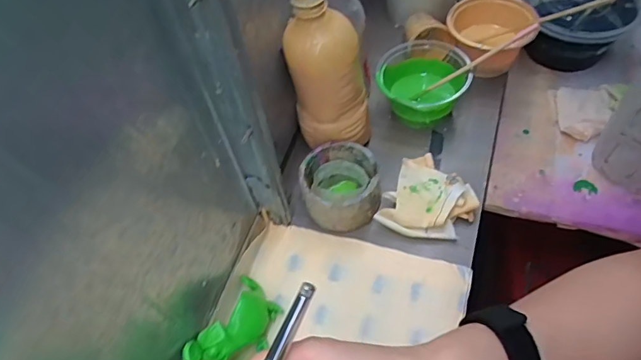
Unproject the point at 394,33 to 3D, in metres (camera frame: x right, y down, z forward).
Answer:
(0.118, -0.231, 0.736)

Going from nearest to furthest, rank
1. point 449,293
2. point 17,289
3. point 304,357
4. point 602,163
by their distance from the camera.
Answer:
point 304,357 < point 17,289 < point 449,293 < point 602,163

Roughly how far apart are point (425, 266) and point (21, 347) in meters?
0.386

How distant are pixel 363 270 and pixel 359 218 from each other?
5.7cm

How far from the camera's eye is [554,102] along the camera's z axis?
66.4 cm

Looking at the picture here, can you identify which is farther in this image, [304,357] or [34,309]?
[34,309]

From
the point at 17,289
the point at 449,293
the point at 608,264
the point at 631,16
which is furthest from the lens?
the point at 631,16

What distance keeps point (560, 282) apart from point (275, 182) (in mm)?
275

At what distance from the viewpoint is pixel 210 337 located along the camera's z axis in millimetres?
431

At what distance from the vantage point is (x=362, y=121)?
54.9 cm

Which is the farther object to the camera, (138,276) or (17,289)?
(17,289)

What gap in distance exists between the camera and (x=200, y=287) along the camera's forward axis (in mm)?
432

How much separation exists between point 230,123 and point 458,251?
27.9cm

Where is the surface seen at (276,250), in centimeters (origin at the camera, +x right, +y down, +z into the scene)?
(-5.0, 8.0, 53.8)

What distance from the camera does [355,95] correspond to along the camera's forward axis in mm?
521

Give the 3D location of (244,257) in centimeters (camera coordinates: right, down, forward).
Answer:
(-8.2, 8.5, 51.4)

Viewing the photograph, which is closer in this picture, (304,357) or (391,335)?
(304,357)

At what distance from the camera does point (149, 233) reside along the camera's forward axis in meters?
0.342

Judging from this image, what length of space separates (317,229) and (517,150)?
0.997ft

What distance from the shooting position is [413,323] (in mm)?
469

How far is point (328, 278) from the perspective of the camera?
50.7 cm

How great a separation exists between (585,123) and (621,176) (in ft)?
0.339

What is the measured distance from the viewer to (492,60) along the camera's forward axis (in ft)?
1.965
